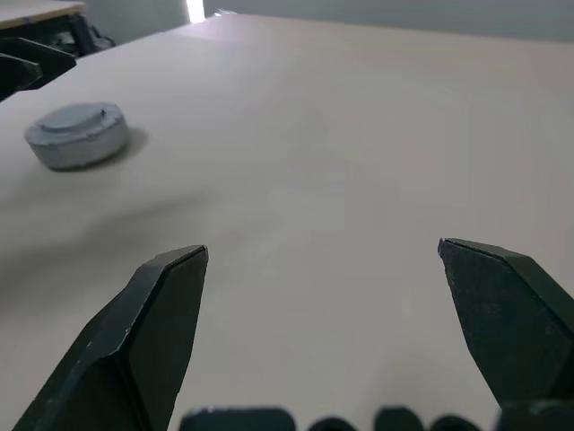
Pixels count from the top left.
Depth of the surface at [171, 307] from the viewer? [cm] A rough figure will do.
I'd estimate 7 cm.
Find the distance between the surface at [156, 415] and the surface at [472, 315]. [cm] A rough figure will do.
I get 7 cm.
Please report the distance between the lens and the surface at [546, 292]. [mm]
Estimated at 68 mm.
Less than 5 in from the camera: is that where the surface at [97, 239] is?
No.
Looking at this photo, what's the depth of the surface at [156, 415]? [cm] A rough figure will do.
Close to 7 cm.
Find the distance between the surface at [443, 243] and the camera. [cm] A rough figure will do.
I'd estimate 10 cm.
